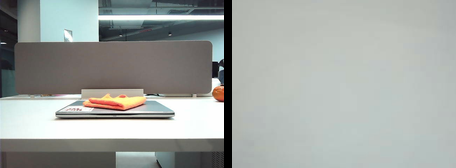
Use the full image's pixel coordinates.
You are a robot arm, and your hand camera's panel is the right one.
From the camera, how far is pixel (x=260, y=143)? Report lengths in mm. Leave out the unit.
220

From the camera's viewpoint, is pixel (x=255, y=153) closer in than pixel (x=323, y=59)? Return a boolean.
true

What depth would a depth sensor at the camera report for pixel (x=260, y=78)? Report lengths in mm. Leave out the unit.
257

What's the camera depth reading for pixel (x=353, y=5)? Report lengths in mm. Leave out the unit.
339

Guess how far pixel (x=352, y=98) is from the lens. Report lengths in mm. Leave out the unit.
257

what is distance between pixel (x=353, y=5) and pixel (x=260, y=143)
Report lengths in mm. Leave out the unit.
184

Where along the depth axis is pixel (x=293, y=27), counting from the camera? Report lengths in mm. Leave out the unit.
303

